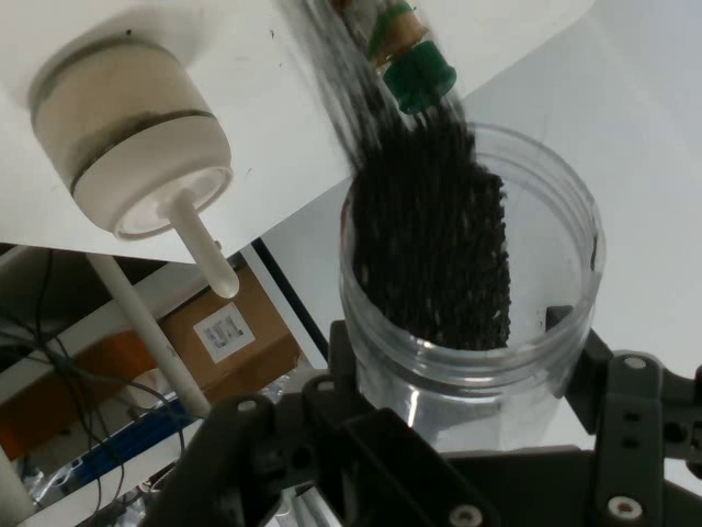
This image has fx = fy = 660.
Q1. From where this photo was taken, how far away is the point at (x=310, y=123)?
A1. 60.3cm

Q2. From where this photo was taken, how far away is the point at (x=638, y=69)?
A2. 104.3cm

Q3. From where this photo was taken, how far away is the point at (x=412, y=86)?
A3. 34.7cm

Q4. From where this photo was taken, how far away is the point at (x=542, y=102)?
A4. 108.2cm

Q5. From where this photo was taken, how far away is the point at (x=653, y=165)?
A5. 104.9cm

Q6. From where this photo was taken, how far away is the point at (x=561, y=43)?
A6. 106.9cm

